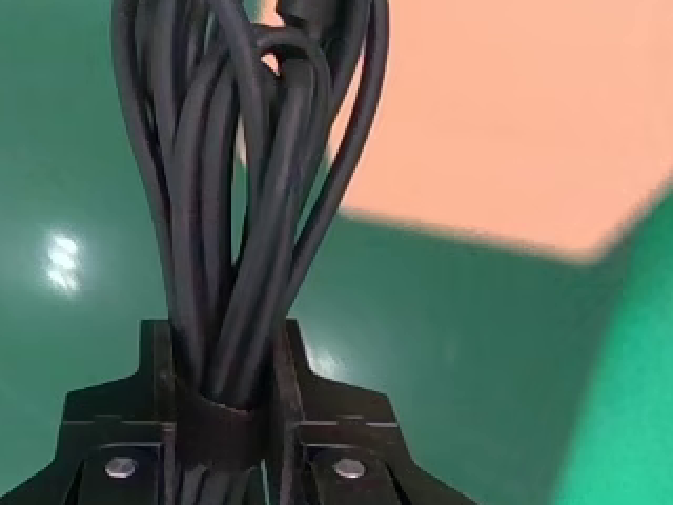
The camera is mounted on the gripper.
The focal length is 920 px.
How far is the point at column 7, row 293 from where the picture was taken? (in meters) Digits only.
0.724
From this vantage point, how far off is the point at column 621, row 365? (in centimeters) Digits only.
44.6
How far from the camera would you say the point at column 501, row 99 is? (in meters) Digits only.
0.477
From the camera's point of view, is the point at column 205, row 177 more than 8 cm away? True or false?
True.
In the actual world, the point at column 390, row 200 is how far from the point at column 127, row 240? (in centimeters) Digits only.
21.3
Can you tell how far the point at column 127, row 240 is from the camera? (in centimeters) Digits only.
63.5
